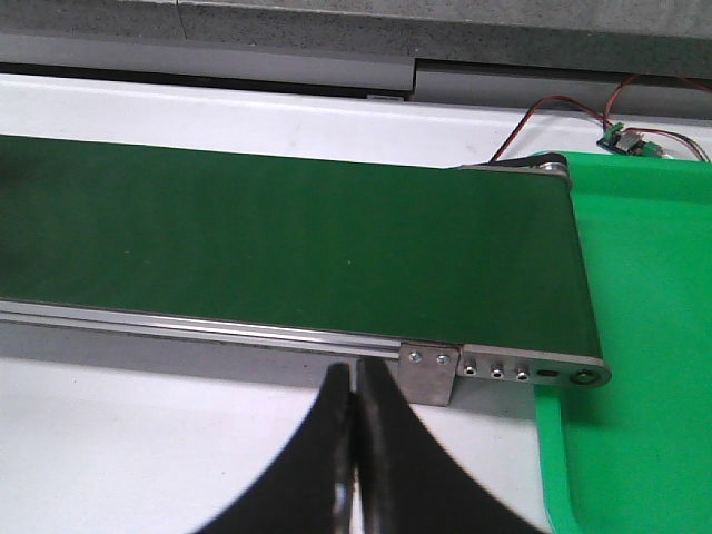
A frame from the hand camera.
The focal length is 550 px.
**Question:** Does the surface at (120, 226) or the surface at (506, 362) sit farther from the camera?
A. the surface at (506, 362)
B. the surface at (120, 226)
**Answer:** B

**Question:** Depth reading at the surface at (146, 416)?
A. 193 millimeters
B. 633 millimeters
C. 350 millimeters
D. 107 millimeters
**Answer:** C

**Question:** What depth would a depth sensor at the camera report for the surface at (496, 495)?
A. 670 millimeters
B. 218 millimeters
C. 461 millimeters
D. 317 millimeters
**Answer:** D

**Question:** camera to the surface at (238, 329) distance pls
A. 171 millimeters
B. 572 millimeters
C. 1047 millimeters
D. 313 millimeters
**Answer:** D

